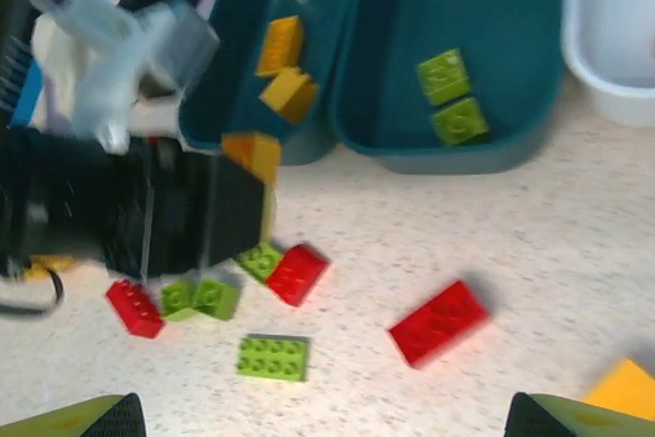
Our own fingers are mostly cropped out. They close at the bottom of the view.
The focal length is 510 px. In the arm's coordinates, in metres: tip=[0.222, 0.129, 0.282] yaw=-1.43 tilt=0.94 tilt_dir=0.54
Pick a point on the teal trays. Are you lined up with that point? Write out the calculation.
Teal trays: pixel (523, 32)
Spot straight below the gripper: (533, 427)
Offset right in the image ~ 0.041 m
Offset up in the image ~ 0.293 m
Image right, in the arm's axes = (cos(yaw), sin(yaw)) = (cos(-1.43), sin(-1.43)) = (0.140, -0.990)
Image up, in the arm's axes = (-sin(yaw), cos(yaw)) = (0.990, 0.140)
Move = offset right * image right + offset up * image up = 0.041 * (0.140, -0.990) + 0.293 * (0.990, 0.140) = (0.296, 0.000) m
Goal = tip + move = (0.222, 0.129) + (0.296, 0.000) = (0.518, 0.129) m
Distance to move = sqrt(0.296**2 + 0.000**2) = 0.296 m
Lined up (within 0.02 m)? 0.296 >= 0.02, so no
